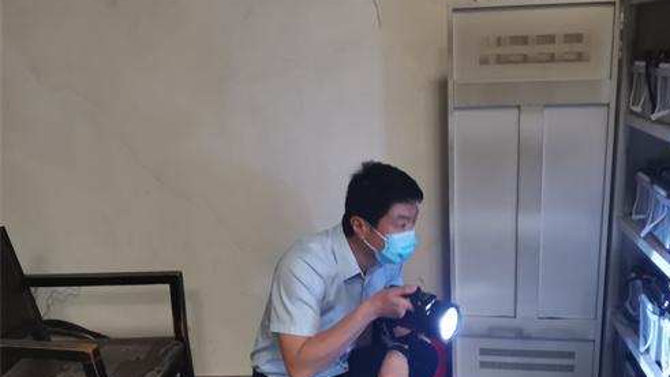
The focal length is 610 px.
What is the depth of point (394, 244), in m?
1.577
